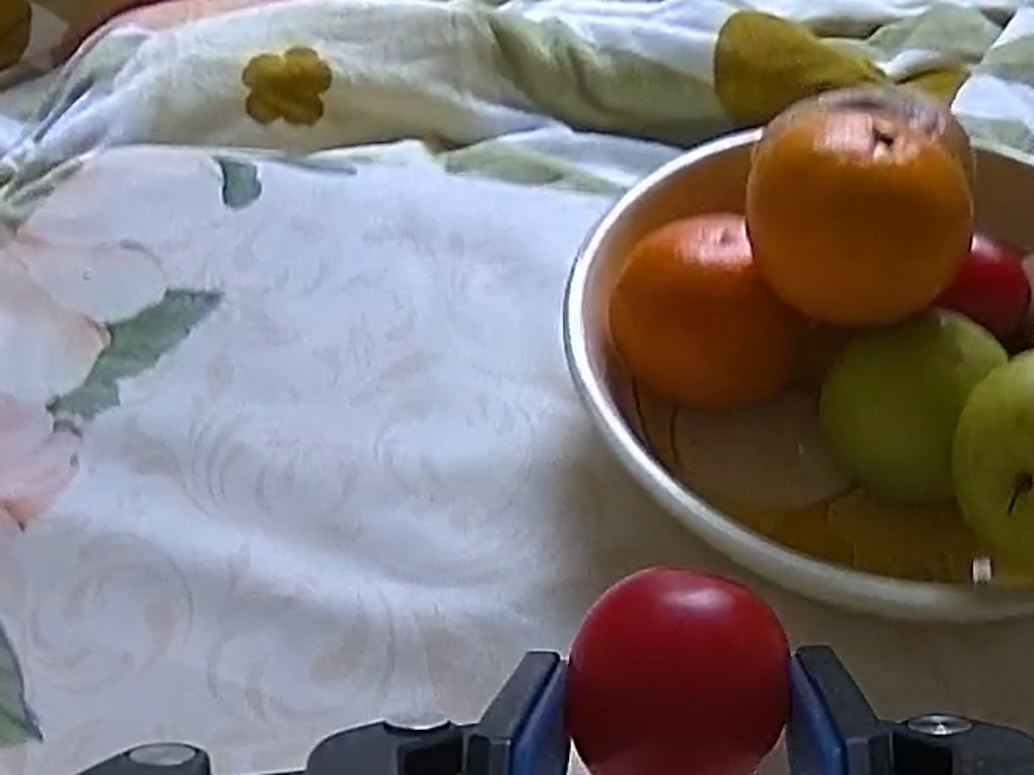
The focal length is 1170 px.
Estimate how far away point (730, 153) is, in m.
0.377
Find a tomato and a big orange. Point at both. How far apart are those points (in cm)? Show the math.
Tomato: pixel (677, 666), depth ≈ 14.0 cm
Big orange: pixel (702, 336), depth ≈ 30.8 cm
Offset across the image ≈ 5.2 cm
Depth offset = 30.8 − 14.0 = 16.8 cm
Straight-line distance = √(offset across the image² + depth offset²) = √(5.2² + 16.8²) = 17.6 cm
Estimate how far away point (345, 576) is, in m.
0.295
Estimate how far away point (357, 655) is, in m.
0.279
